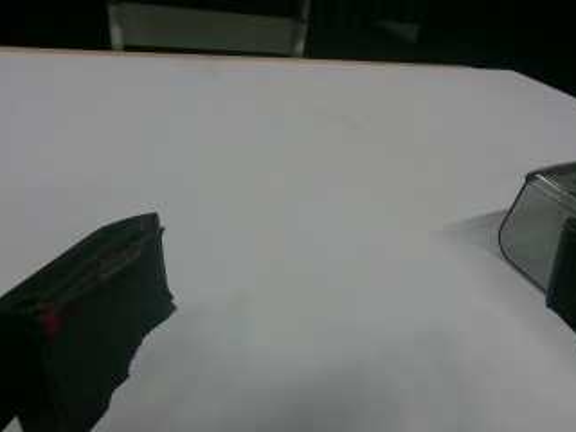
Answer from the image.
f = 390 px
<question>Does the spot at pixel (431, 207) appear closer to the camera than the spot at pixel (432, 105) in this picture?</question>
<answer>yes</answer>
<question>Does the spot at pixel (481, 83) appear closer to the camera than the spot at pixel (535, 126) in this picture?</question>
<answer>no</answer>
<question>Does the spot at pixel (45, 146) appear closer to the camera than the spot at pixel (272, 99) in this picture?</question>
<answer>yes</answer>
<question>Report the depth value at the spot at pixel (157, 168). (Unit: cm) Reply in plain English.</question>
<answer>The range from the camera to the spot at pixel (157, 168) is 22.8 cm.</answer>
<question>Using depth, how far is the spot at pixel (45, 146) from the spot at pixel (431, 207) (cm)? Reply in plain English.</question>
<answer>A straight line from the spot at pixel (45, 146) to the spot at pixel (431, 207) would be 22.7 cm long.</answer>
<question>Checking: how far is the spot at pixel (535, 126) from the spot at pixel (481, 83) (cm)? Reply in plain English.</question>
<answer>A string stretched from the spot at pixel (535, 126) to the spot at pixel (481, 83) would measure 13.8 cm.</answer>
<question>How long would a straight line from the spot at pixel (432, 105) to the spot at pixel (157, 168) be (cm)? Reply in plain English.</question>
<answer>The spot at pixel (432, 105) and the spot at pixel (157, 168) are 29.6 cm apart.</answer>
